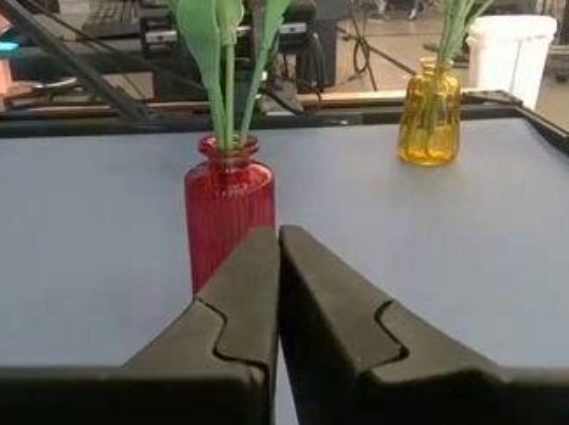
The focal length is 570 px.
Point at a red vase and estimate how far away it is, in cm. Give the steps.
Pixel: (230, 181)
Edge pixels: (188, 215), (273, 210)
Span in pixels = sqrt((273 - 188)**2 + (215 - 210)**2) = 85 px
Actual span ~ 4.8 cm
Distance from the camera = focal length * actual span / span in pixels = 570 * 4.8 / 85 = 32.2 cm
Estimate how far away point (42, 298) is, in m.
0.41
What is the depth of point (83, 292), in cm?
41.3
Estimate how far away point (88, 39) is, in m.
1.05
